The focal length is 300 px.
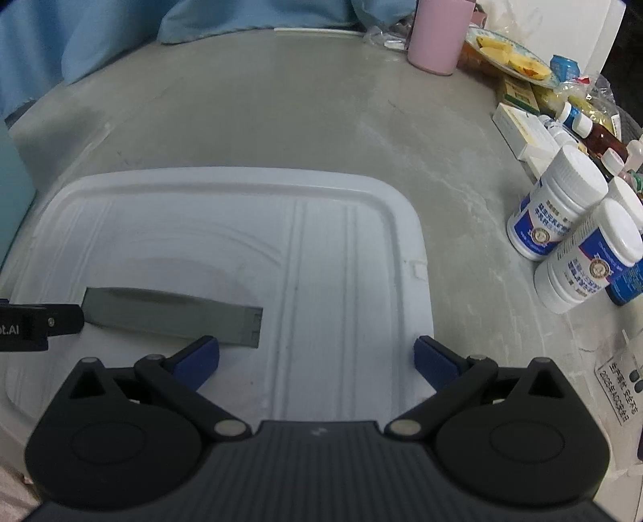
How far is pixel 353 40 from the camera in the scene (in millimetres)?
396

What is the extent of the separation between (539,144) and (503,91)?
124 millimetres

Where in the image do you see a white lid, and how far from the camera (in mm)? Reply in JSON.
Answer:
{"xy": [361, 257], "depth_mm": 172}

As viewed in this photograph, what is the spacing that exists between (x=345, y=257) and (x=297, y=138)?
0.132 m

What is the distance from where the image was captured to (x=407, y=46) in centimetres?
36.7

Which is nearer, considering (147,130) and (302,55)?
(147,130)

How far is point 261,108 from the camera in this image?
265 mm

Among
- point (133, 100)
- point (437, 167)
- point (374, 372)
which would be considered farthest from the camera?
point (133, 100)

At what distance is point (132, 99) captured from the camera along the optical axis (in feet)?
0.946

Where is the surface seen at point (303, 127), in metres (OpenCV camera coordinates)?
(-0.016, -0.131, 0.249)

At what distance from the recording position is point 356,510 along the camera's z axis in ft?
0.114

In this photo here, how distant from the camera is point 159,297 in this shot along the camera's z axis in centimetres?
14.1

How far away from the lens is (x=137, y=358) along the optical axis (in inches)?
4.97

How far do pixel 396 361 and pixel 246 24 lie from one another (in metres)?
0.621

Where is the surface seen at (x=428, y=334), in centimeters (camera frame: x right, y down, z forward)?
(5.6, 3.3, 14.8)

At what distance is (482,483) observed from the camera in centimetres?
3.7

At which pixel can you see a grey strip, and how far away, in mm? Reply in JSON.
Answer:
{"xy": [173, 317], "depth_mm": 136}

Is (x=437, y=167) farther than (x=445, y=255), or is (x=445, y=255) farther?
(x=437, y=167)

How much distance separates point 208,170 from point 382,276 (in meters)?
0.137
